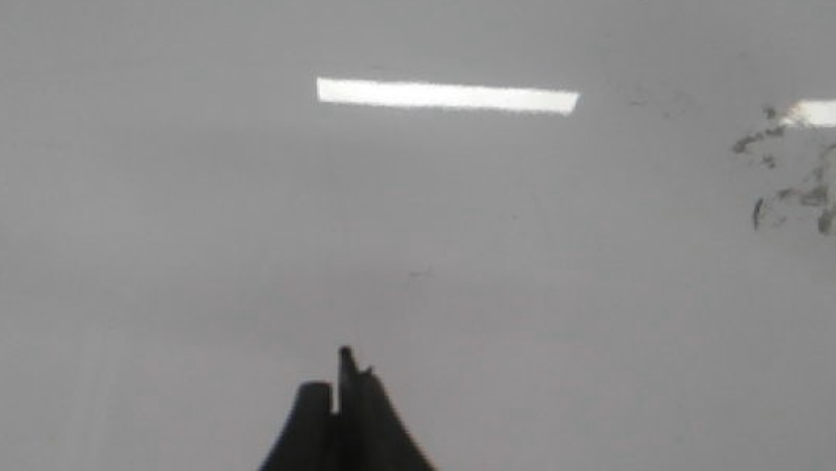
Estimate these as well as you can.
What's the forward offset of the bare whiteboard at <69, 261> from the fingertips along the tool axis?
25.7 centimeters
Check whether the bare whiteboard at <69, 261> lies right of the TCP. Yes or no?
No
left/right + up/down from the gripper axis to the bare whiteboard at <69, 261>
Left: 13.5 centimeters; down: 8.1 centimeters
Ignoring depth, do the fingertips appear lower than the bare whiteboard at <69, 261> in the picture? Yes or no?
Yes
